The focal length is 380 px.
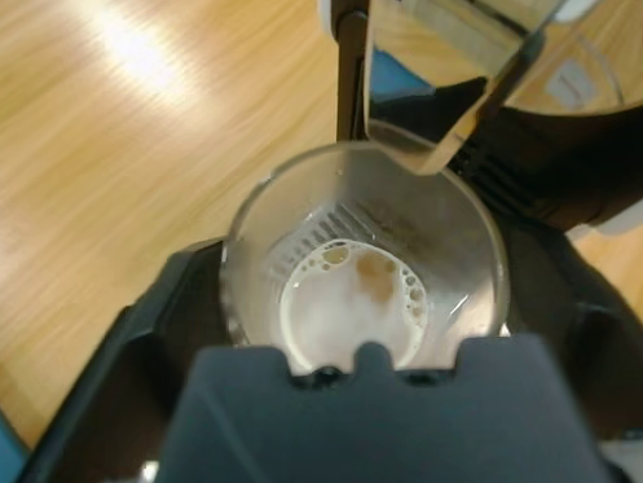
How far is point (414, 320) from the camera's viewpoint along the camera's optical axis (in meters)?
0.121

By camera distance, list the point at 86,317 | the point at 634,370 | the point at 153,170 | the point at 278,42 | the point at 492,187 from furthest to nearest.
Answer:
the point at 278,42, the point at 153,170, the point at 86,317, the point at 492,187, the point at 634,370

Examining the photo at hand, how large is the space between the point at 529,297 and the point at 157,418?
0.090 m

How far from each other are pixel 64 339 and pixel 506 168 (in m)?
0.205

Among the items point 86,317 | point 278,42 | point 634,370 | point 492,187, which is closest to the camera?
point 634,370

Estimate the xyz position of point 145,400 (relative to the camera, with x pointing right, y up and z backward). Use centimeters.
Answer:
(-3.5, -3.2, -7.9)

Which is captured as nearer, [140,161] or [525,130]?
[525,130]

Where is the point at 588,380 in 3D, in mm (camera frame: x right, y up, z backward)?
(57, -30, -75)

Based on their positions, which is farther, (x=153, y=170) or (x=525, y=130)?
(x=153, y=170)

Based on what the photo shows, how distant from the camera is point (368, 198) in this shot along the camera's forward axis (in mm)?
116

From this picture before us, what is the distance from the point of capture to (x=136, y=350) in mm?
77

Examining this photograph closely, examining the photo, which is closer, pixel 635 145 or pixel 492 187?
pixel 635 145

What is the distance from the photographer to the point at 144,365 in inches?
3.10

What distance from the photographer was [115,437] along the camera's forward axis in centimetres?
7.0

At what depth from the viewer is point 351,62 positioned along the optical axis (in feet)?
0.366

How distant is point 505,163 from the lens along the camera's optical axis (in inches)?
3.91

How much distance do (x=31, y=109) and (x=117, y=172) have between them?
67 mm

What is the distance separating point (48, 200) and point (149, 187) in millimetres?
51

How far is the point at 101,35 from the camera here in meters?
0.260

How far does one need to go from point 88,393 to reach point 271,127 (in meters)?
0.195

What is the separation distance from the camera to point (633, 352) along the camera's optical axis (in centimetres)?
6.2

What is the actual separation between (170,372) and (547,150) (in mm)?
97

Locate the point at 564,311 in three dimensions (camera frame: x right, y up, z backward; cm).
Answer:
(5.1, -1.5, -7.6)
